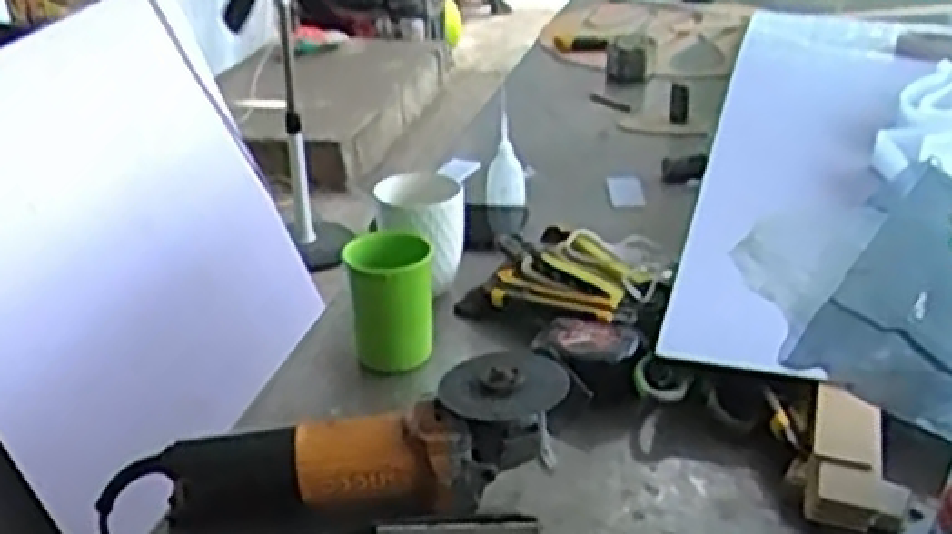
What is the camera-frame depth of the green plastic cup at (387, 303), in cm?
93.8
